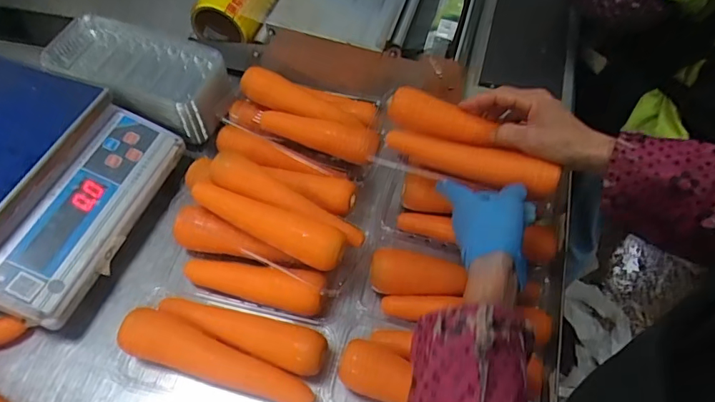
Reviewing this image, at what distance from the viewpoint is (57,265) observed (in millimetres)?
544

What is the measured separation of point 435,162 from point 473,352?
0.249 metres

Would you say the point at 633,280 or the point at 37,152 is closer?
the point at 37,152

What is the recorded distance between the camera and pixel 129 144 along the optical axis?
0.628m

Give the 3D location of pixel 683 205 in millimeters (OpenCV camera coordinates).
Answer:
(310, 4, 454)

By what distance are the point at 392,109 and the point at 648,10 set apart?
335mm

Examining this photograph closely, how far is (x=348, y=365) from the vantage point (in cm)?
48.8

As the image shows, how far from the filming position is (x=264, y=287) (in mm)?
543

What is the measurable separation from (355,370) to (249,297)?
150mm

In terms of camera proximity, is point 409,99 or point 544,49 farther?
point 544,49

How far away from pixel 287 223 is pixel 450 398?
0.882ft

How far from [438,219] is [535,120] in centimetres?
17.9

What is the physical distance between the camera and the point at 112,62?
0.683 meters

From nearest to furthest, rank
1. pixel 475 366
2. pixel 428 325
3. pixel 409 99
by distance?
pixel 475 366, pixel 428 325, pixel 409 99

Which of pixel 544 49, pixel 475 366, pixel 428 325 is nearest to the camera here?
pixel 475 366

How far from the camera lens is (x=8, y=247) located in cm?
53.2

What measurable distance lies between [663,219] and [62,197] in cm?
68.8

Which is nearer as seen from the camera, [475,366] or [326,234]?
[475,366]

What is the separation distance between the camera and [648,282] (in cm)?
151.2

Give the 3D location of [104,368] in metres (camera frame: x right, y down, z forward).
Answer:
(-0.278, 0.183, 0.524)

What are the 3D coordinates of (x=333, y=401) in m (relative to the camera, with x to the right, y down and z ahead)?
(-0.025, 0.211, 0.502)

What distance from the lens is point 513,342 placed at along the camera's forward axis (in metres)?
0.365

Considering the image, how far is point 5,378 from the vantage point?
520mm
